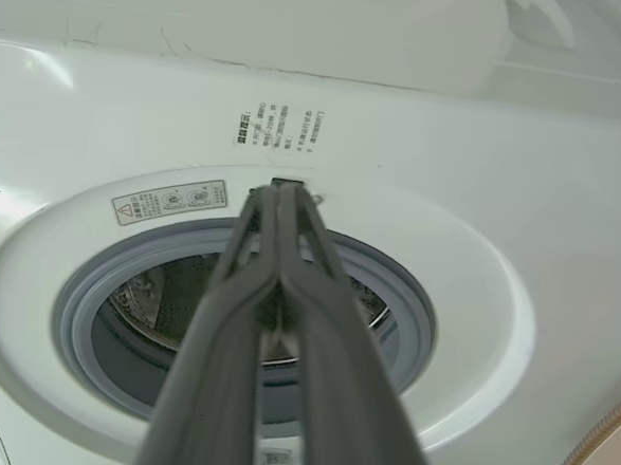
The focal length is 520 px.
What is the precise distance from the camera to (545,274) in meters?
0.40

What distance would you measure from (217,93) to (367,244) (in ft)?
0.58

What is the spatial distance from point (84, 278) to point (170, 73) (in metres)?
0.21

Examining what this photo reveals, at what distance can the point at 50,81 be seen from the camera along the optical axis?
268 millimetres

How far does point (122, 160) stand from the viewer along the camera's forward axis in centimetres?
30.7

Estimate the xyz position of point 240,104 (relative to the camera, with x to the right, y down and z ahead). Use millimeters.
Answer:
(-39, -72, 286)

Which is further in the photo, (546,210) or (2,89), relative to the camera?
(546,210)

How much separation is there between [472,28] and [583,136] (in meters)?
0.12

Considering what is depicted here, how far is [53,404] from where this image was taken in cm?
55.2

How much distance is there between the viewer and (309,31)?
32.0 cm

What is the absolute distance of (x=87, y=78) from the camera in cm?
26.8

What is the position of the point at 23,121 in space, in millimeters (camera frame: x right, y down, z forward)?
(-165, -64, 284)

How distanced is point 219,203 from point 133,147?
0.266 feet

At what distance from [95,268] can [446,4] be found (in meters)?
0.35

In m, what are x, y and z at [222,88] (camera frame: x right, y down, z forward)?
(-0.048, -0.079, 0.277)

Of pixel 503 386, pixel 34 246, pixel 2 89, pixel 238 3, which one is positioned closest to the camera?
pixel 2 89

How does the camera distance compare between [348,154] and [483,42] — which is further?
[483,42]

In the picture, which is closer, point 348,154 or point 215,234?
point 348,154

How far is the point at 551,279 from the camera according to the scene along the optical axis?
41.0 cm

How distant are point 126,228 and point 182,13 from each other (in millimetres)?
161

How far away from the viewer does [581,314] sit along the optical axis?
1.461 feet

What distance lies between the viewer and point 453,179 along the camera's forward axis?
0.33m

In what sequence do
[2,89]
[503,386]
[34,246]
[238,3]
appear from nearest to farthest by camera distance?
[2,89] < [238,3] < [34,246] < [503,386]
